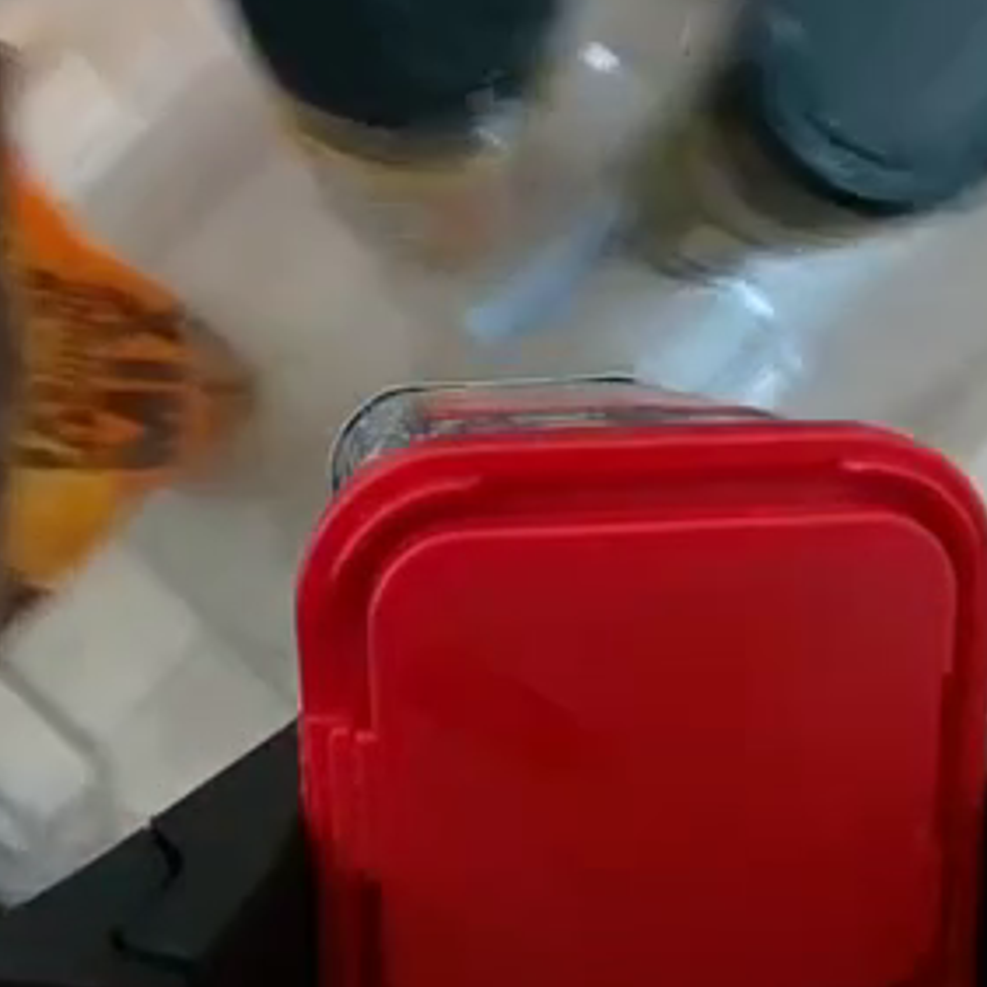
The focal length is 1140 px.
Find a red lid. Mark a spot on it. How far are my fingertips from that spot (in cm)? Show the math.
Where the fingertips would meet: pixel (636, 727), depth: about 11.0 cm
Red lid: pixel (649, 624), depth: about 7.0 cm
Forward = object depth - fingertip depth = 7.0 - 11.0 = -4.0 cm
Right of the fingertips: about -0.3 cm
Down from the fingertips: about -1.3 cm
Total distance = sqrt(forward^2 + right^2 + down^2) = sqrt((-4.0)^2 + (-0.3)^2 + (-1.3)^2) = 4.2 cm
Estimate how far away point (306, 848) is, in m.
0.074
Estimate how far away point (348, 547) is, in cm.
7.0
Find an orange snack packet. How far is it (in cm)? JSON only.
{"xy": [89, 383], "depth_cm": 17.8}
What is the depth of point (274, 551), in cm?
25.7
